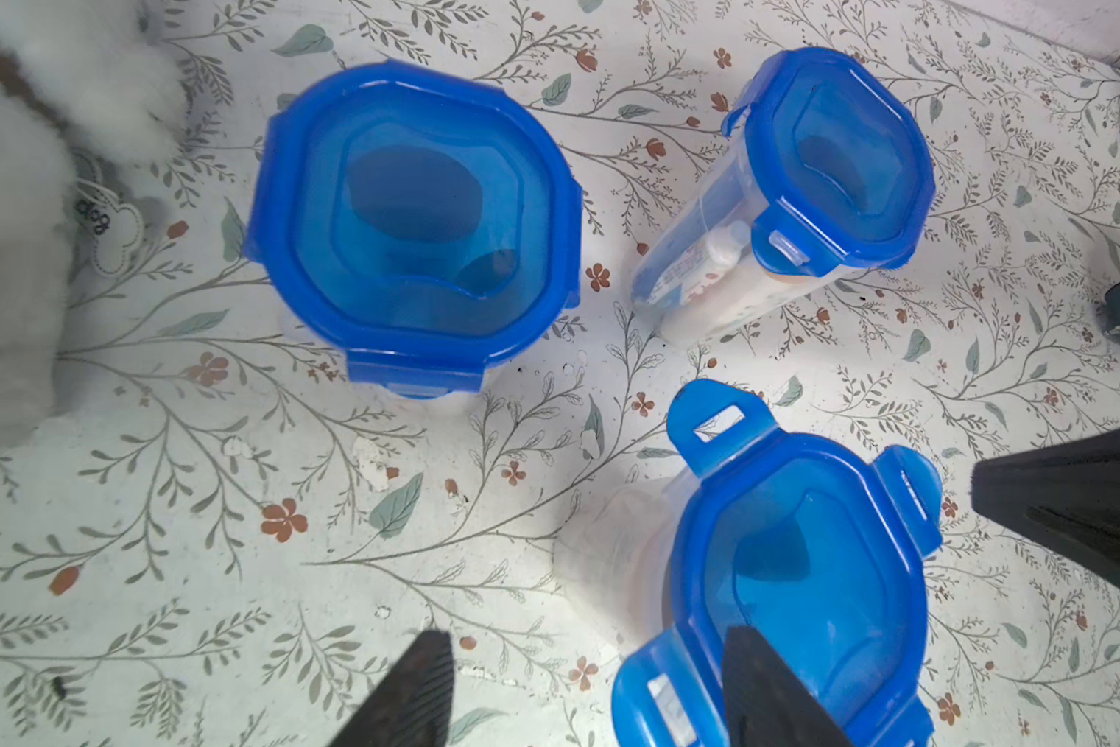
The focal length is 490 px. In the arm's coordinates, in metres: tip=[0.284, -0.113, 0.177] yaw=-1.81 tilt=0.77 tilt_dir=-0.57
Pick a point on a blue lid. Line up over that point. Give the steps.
Blue lid: at (441, 296)
Where the gripper would land: (501, 564)
Error right in the image ≈ -0.034 m
Error up in the image ≈ 0.077 m
Image right, in the arm's axes = (cos(yaw), sin(yaw)) = (cos(-1.81), sin(-1.81)) = (-0.237, -0.972)
Image up, in the arm's axes = (-sin(yaw), cos(yaw)) = (0.972, -0.237)
Move = error right · image right + error up · image up = -0.034 · (-0.237, -0.972) + 0.077 · (0.972, -0.237) = (0.083, 0.015) m
Goal = tip + move = (0.284, -0.113) + (0.083, 0.015) = (0.367, -0.098) m
Length of the move = √(0.083² + 0.015²) = 0.084 m
Lined up already (within 0.02 m)? 0.084 ≥ 0.02, so no
